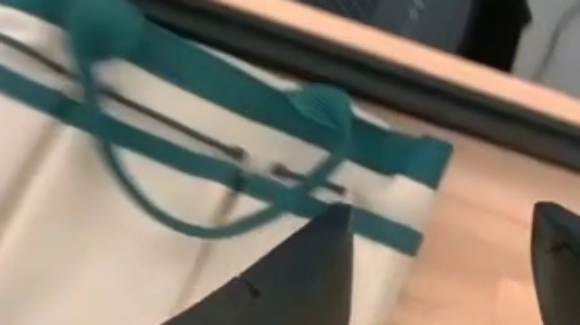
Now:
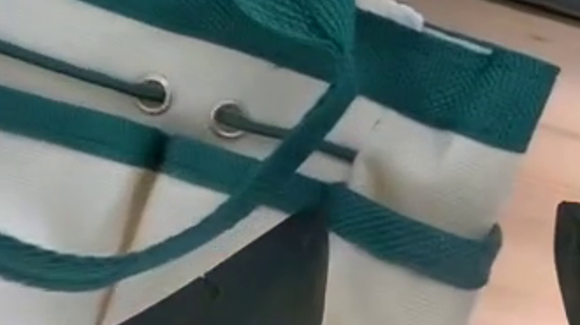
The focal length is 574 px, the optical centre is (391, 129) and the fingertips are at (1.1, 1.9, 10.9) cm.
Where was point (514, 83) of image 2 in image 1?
[431, 153]
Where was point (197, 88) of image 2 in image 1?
[261, 152]
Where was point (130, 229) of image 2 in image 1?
[223, 216]
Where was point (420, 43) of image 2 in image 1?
[384, 133]
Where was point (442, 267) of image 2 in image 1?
[394, 249]
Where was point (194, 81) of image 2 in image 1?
[260, 149]
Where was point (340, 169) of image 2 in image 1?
[334, 195]
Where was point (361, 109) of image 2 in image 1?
[347, 166]
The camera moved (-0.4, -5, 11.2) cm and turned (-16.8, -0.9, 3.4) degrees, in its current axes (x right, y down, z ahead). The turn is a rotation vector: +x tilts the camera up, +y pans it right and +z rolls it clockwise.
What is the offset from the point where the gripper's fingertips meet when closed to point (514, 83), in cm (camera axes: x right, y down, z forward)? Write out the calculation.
In image 1: (431, 153)
Lens distortion: small
Without the rotation = (431, 153) rotated by (16.8, 0.9, -3.4) degrees = (438, -21)
Parallax in y = -21 - 83 = -104 px
Pixels from centre = -21 - 129 = -150 px
Depth = (focal length · move down - pixels from centre · move ahead) / parallax = (574 · (-5) - (-150) · 11.2) / (-104) = (-2870 - (-1680)) / (-104) = -1190 / (-104) = 11.4 cm
Right of the camera = (x - centre x) · depth / focal length = (514 - 391) · 11.4 / 574 = 2.4 cm
Down from the camera = (y - centre y) · depth / focal length = (83 - 129) · 11.4 / 574 = -0.9 cm
From the fingertips = (right, down, depth) - fingertips = (2.4, -0.9, 11.4) - (1.1, 1.9, 10.9) = (1.3, -2.8, 0.5) cm
Would closing now pinch that exact spot? no
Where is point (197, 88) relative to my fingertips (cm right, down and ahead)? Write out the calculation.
In image 1: (261, 152)
Lens distortion: small
Without the rotation = (261, 152) rotated by (16.8, 0.9, -3.4) degrees = (263, -11)
Parallax in y = -11 - 88 = -99 px
Pixels from centre = -11 - 129 = -140 px
Depth = (focal length · move down - pixels from centre · move ahead) / parallax = (574 · (-5) - (-140) · 11.2) / (-99) = (-2870 - (-1568)) / (-99) = -1302 / (-99) = 13.2 cm
Right of the camera = (x - centre x) · depth / focal length = (197 - 391) · 13.2 / 574 = -4.5 cm
Down from the camera = (y - centre y) · depth / focal length = (88 - 129) · 13.2 / 574 = -0.9 cm
From the fingertips = (right, down, depth) - fingertips = (-4.5, -0.9, 13.2) - (1.1, 1.9, 10.9) = (-5.6, -2.8, 2.3) cm
Would closing now pinch that exact spot? no
